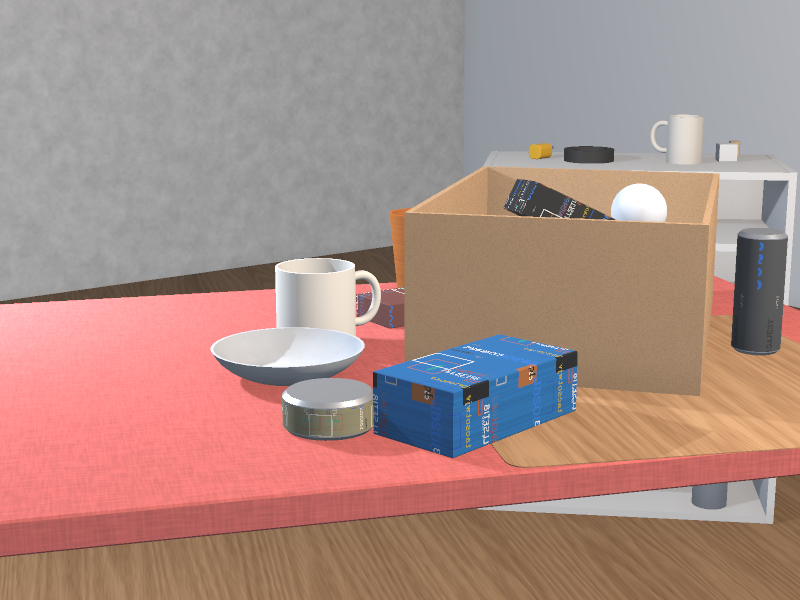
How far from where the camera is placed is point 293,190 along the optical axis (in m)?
5.09

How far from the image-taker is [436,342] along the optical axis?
129.8 centimetres

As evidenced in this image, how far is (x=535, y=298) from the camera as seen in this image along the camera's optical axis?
1260 mm

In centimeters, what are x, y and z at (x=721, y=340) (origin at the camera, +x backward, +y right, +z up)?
(-144.6, 36.8, -4.6)

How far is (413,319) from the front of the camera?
4.262 ft

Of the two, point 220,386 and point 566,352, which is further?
point 220,386

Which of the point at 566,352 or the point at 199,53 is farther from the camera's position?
the point at 199,53

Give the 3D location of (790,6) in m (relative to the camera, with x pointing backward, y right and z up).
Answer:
(-4.168, 1.289, 0.969)

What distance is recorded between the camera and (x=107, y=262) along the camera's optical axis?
464.6 centimetres

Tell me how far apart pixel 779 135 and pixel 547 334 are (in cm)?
326.8

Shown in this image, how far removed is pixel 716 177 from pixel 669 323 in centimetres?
37.3

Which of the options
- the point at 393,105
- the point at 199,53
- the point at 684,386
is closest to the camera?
the point at 684,386

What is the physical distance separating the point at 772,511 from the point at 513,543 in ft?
1.73

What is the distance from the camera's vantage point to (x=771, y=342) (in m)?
1.38

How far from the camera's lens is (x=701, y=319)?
1.22 m

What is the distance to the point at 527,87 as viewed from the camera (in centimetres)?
521.2

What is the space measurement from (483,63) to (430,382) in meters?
4.47

